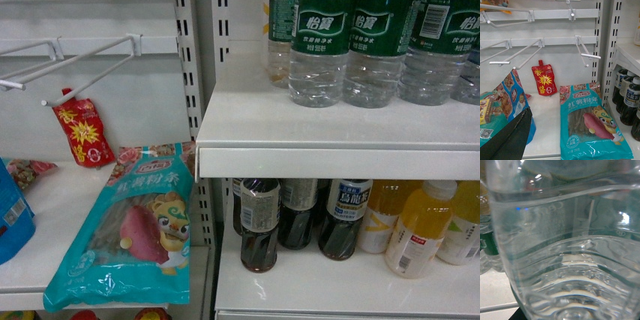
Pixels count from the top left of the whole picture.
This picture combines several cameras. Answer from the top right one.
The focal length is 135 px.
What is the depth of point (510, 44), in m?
0.541
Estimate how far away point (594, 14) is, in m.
0.504
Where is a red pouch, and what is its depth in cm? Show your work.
Pixel: (544, 80)
Opposite edges: (539, 60), (549, 95)
Size in pixels = sqrt((549 - 539)^2 + (95 - 60)^2) = 36 px
Real size: about 17.8 cm
Distance = focal length * real size / size in pixels = 135 * 17.8 / 36 = 66.8 cm
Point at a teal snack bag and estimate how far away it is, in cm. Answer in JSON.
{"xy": [592, 125], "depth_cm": 43.7}
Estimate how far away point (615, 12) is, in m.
0.533
